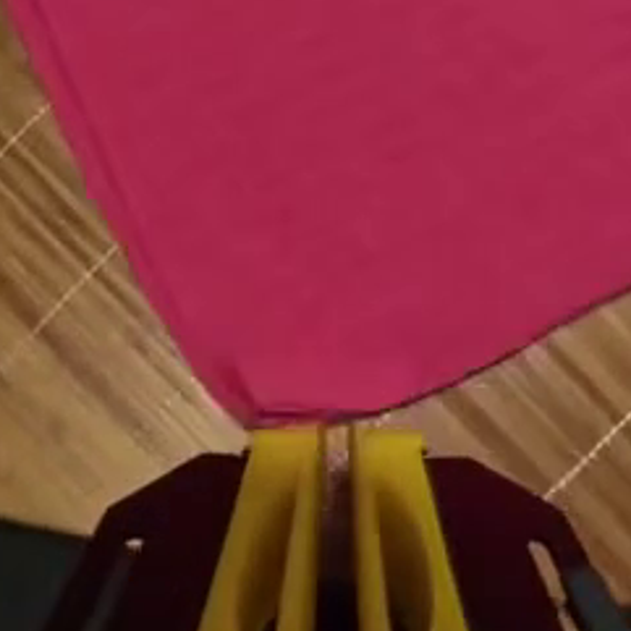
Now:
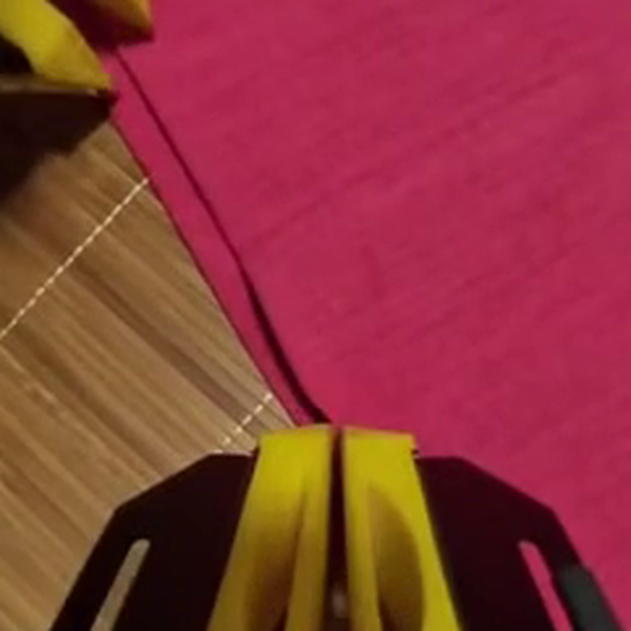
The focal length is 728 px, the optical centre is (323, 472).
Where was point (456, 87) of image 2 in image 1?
out of view
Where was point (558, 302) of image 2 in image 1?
[25, 31]
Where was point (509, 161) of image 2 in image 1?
out of view
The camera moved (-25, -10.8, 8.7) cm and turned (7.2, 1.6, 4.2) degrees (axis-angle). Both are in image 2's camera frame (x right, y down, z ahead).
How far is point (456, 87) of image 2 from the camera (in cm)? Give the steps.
Same point in image 1: out of view, so can't triangulate
Depth ≈ 23.9 cm
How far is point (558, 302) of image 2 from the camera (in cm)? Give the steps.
Same point in image 1: (25, 31)
Lens distortion: too large to triangulate
Depth ≈ 23.8 cm
